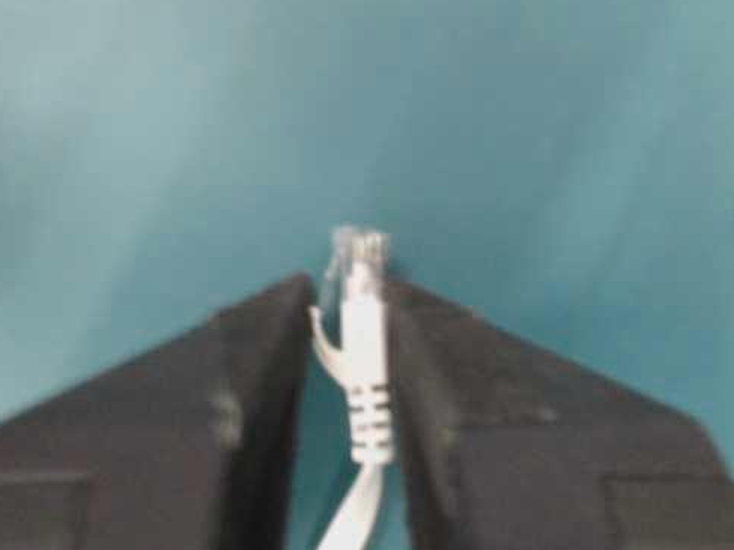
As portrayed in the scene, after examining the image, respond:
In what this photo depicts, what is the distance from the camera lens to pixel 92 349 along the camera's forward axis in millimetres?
139

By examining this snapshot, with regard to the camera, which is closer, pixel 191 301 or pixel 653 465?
pixel 653 465

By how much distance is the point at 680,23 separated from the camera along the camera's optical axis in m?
0.151

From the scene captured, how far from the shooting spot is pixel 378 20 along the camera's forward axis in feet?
0.475

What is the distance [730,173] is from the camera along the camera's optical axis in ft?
0.496

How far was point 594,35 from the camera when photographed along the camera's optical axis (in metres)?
0.149

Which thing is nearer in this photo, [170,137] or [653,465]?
[653,465]

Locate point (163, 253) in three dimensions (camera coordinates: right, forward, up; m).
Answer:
(-0.029, 0.140, 0.003)

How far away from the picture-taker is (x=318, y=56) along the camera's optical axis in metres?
0.143

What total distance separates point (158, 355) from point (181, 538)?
3.6 centimetres

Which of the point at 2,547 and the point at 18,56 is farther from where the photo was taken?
the point at 18,56

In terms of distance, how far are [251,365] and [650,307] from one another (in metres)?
0.072

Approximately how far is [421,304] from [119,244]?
0.045 m

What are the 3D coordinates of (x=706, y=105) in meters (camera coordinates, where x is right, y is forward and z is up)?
(0.052, 0.151, 0.026)

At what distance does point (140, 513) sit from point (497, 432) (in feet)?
0.101

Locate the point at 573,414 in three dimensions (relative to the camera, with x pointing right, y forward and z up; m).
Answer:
(0.019, 0.089, -0.013)

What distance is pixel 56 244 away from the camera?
13.9 centimetres

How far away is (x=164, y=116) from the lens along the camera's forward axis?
0.461ft

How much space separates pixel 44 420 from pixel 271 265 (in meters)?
0.067

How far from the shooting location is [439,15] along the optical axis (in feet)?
0.479

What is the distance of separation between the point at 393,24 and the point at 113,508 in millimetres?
92
